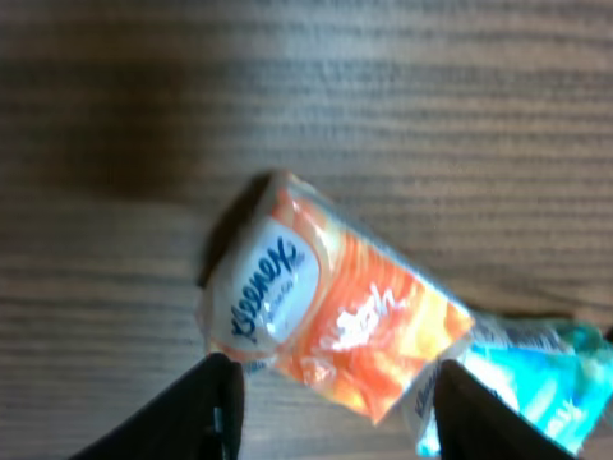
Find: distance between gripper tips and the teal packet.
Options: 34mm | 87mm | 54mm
87mm
